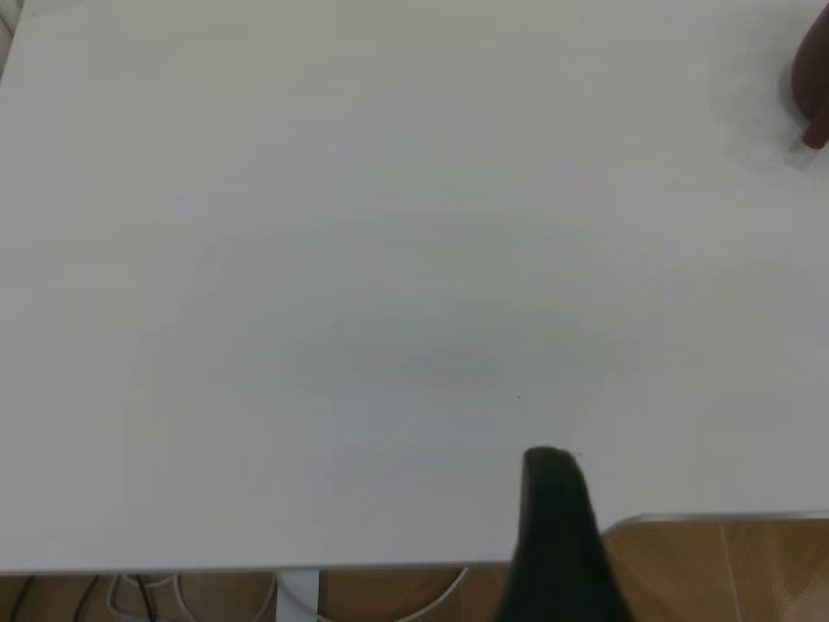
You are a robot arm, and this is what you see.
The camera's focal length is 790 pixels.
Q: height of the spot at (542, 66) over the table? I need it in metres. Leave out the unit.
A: 0.000
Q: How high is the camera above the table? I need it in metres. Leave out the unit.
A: 0.463
